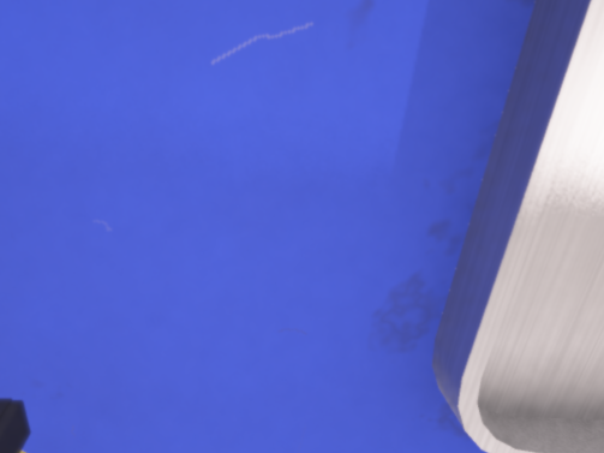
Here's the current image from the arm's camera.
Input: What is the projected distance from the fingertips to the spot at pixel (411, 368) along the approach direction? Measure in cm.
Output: 5.9 centimeters
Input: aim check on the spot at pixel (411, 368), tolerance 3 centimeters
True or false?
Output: False
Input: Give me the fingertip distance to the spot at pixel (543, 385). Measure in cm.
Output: 10.7 centimeters
